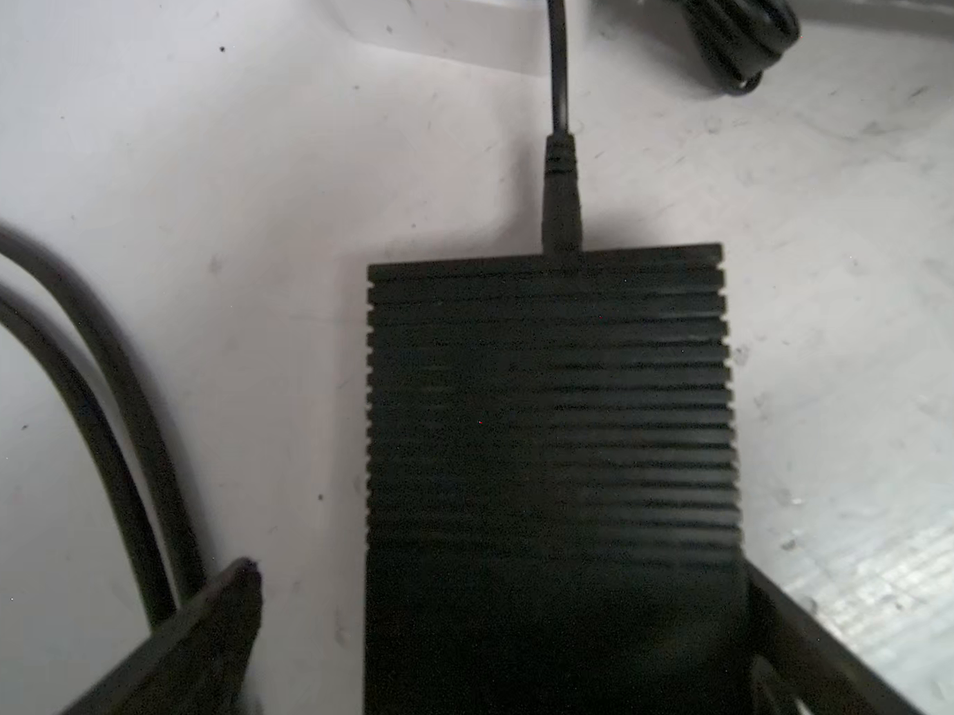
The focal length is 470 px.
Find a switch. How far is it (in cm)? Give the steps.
Position in the image: (548, 411)
Edges: (369, 492), (737, 489)
Span in pixels = √((737 - 369)² + (492 - 489)²) = 368 px
Real span ≈ 6.3 cm
Distance = focal length × real span / span in pixels = 470 × 6.3 / 368 = 8.0 cm
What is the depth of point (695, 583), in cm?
7.5
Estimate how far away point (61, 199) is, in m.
0.14
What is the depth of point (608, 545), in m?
0.08
